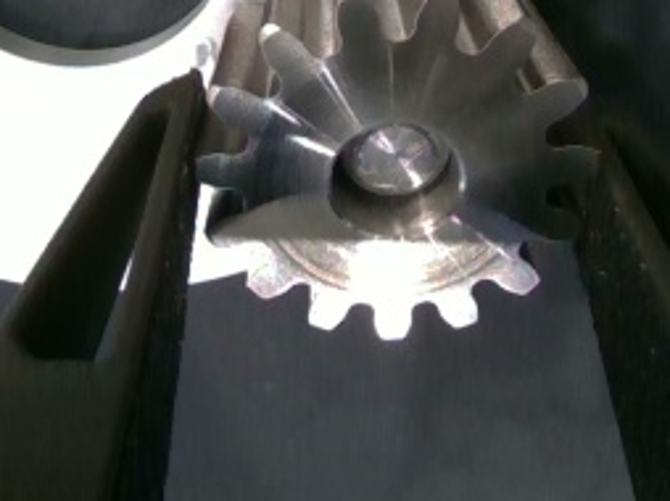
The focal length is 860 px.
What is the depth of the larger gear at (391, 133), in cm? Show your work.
Actual span: about 4.7 cm
Edge pixels: (213, 69), (563, 196)
Span in the image = sqrt((563 - 213)^2 + (196 - 69)^2) = 372 px
Depth = focal length * actual span / span in the image = 860 * 4.7 / 372 = 10.9 cm
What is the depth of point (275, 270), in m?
0.11
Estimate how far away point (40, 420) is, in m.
0.07
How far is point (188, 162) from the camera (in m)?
0.10
